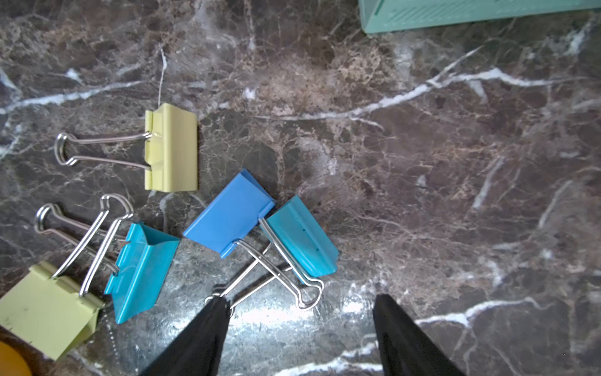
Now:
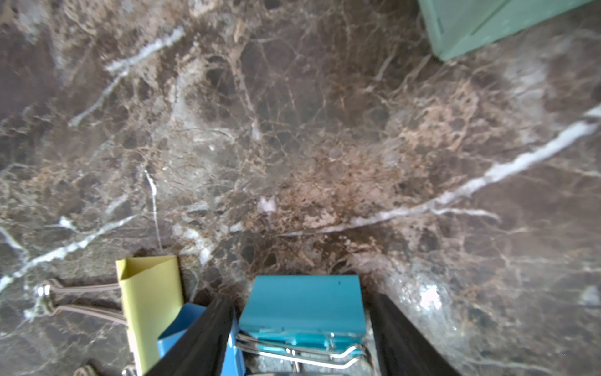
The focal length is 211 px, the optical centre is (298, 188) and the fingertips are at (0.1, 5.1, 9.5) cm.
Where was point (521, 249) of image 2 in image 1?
[392, 149]
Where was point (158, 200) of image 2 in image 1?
[167, 73]
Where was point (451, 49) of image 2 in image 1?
[368, 26]
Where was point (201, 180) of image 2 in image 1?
[205, 67]
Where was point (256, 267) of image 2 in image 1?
[233, 136]
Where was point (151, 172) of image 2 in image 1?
[165, 52]
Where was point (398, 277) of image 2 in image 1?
[325, 156]
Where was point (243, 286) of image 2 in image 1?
[220, 149]
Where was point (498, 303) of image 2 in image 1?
[377, 180]
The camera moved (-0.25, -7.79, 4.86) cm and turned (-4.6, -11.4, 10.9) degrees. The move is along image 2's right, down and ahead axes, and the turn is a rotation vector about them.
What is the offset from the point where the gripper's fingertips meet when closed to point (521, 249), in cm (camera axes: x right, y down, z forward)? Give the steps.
In image 1: (392, 149)
Lens distortion: small
Corrected for the turn = (392, 149) rotated by (4.6, 11.4, -10.9) degrees = (438, 101)
Shift in y = 101 - 249 = -148 px
Pixels from centre = 101 - 188 = -87 px
Depth = (focal length × move down - pixels from centre × move ahead) / shift = (211 × (-7.79) - (-87) × 4.86) / (-148) = (-1643.69 - (-422.82)) / (-148) = -1220.87 / (-148) = 8.2 cm
Right of the camera ≈ 8.8 cm
Down from the camera ≈ 2.2 cm
From the fingertips = (right, down, depth) - fingertips = (8.8, 2.2, 8.2) - (0.1, 5.1, 9.5) = (8.7, -2.9, -1.3) cm
Is that point where the fingertips would close? no
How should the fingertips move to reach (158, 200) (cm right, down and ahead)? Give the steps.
In image 1: (167, 73)
Lens distortion: small, but non-square pixels can throw off triangulation
Depth ≈ 11.2 cm
Right of the camera = (x - centre x) × depth / focal length = (158 - 298) × 11.2 / 211 = -7.4 cm
Down from the camera = (y - centre y) × depth / focal length = (200 - 188) × 11.2 / 211 = 0.6 cm
From the fingertips = (right, down, depth) - fingertips = (-7.4, 0.6, 11.2) - (0.1, 5.1, 9.5) = (-7.5, -4.5, 1.7) cm
Is that point where the fingertips would close? no
